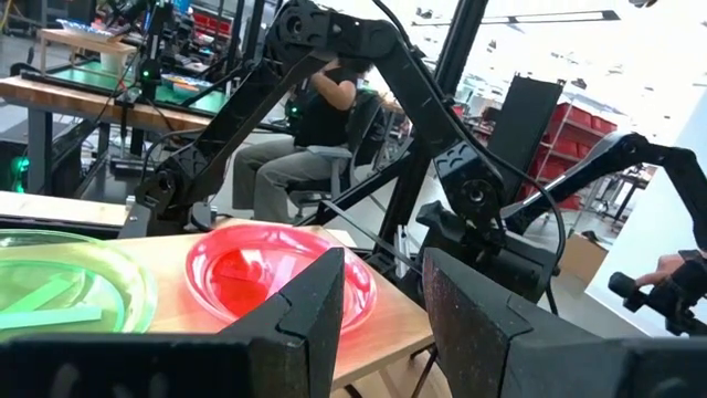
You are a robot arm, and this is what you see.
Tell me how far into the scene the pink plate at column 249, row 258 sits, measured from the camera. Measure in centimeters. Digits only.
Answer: 32.1
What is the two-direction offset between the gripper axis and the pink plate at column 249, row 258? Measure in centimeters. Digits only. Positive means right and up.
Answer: [-10.7, -10.1]
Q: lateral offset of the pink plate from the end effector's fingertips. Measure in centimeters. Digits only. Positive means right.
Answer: -10.7
